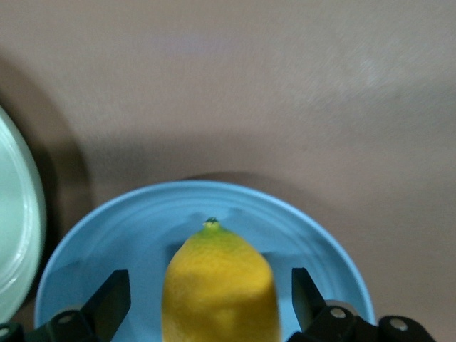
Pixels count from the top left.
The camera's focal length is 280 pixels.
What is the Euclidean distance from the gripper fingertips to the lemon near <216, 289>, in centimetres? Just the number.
4.3
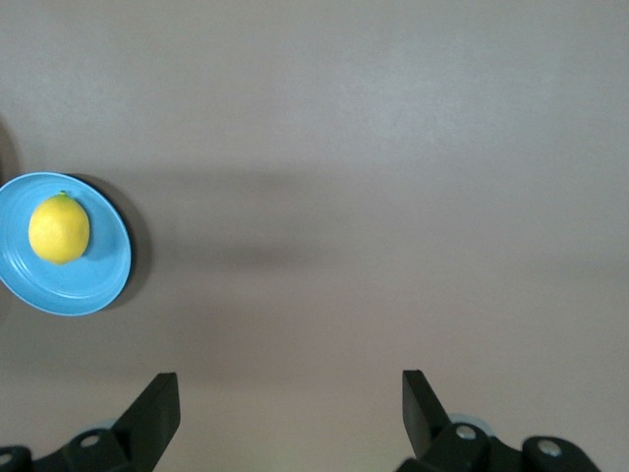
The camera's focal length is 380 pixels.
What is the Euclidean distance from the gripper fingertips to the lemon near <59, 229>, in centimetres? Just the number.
42.9
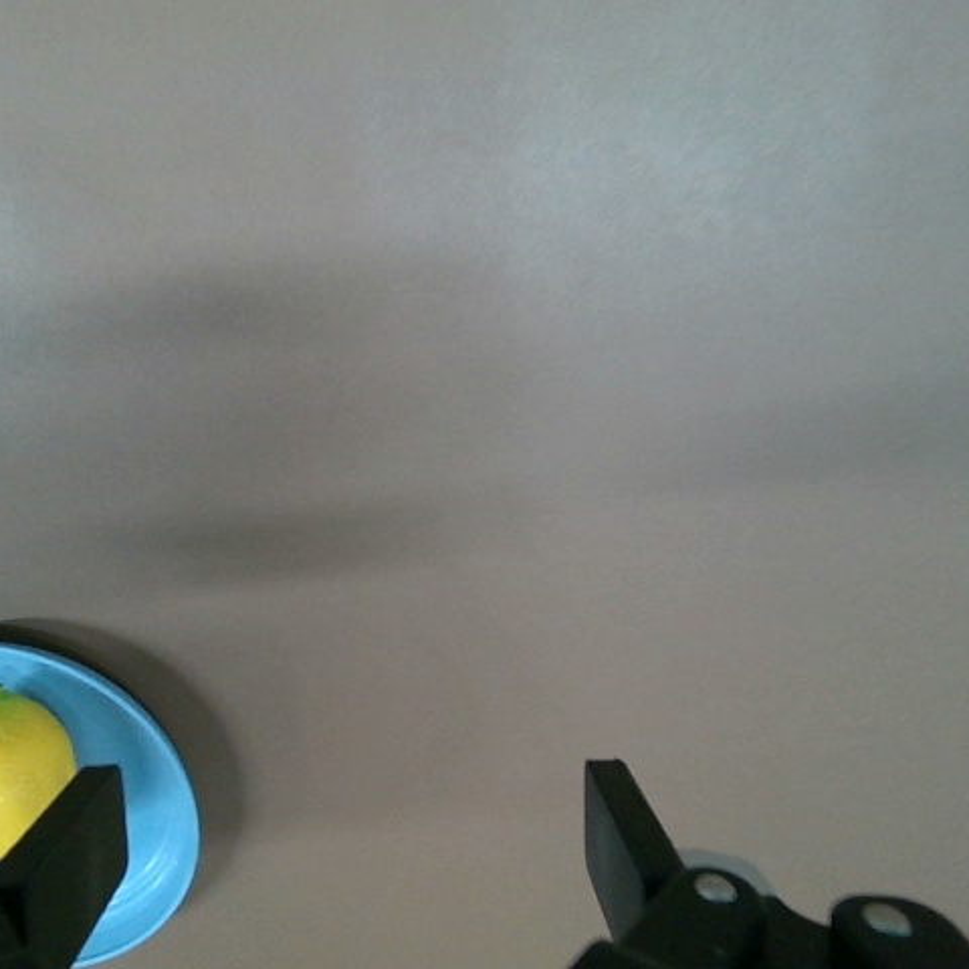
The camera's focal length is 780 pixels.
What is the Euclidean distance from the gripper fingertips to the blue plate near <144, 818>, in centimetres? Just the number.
29.4
